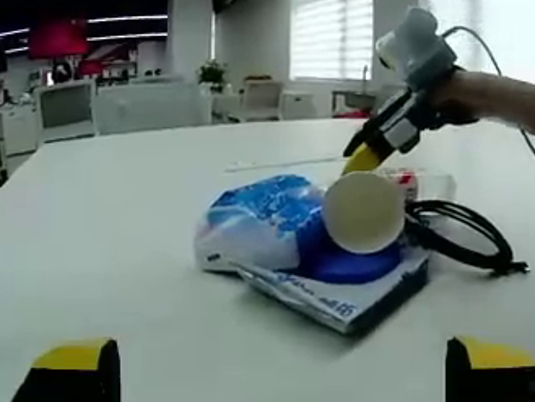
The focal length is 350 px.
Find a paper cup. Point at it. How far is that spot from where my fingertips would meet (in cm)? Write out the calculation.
Where the fingertips would meet: pixel (284, 317), depth ≈ 12.4 cm
Paper cup: pixel (365, 205), depth ≈ 29.6 cm
Ahead = object depth - fingertip depth = 29.6 - 12.4 = 17.2 cm
Right of the fingertips ≈ 6.7 cm
Down from the fingertips ≈ -3.1 cm
Straight-line distance = √(ahead² + right² + down²) = √(17.2² + 6.7² + (-3.1)²) = 18.7 cm
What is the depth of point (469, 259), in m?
0.284
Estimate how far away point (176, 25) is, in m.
5.251
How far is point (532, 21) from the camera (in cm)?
179.7
